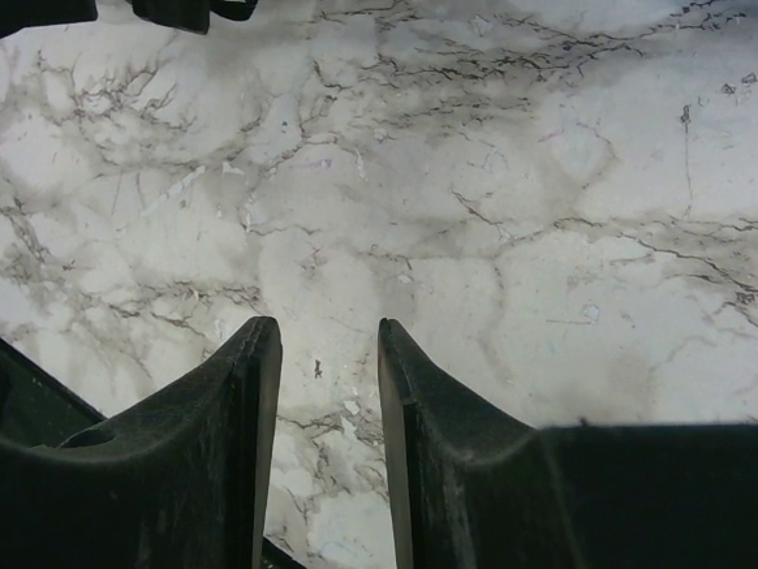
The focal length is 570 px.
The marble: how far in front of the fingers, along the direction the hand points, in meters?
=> 0.114 m in the pointing direction.
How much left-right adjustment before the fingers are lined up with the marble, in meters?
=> Should be 0.086 m right.
